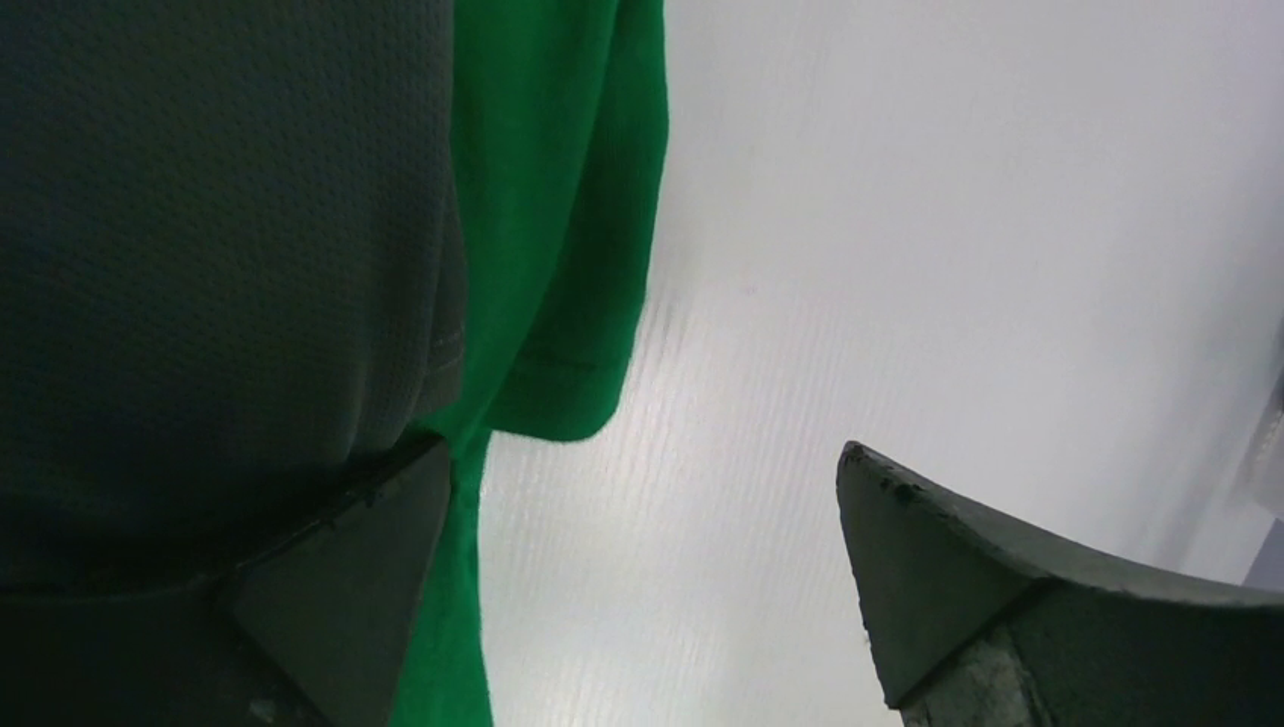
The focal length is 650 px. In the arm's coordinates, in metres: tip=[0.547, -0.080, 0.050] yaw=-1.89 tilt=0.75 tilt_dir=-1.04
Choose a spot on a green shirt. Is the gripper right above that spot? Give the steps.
Green shirt: at (559, 135)
Where the gripper would land: (587, 415)
Gap right in the image ≈ -0.008 m
Gap up in the image ≈ 0.068 m
Image right, in the arm's axes = (cos(yaw), sin(yaw)) = (cos(-1.89), sin(-1.89)) = (-0.314, -0.949)
Image up, in the arm's axes = (-sin(yaw), cos(yaw)) = (0.949, -0.314)
Move = gap right · image right + gap up · image up = -0.008 · (-0.314, -0.949) + 0.068 · (0.949, -0.314) = (0.067, -0.014) m
Target = tip + move = (0.547, -0.080) + (0.067, -0.014) = (0.614, -0.094) m
Length of the move = √(0.067² + (-0.014)²) = 0.068 m
Lined up (within 0.02 m)? 0.068 ≥ 0.02, so no
